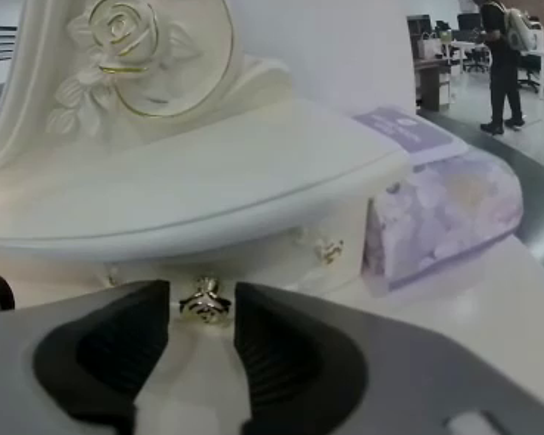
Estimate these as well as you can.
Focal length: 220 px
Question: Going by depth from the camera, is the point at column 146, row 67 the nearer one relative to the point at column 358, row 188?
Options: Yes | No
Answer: No

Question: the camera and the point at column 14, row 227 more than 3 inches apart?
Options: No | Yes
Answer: Yes

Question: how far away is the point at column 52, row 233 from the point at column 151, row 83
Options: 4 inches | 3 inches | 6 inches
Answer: 6 inches

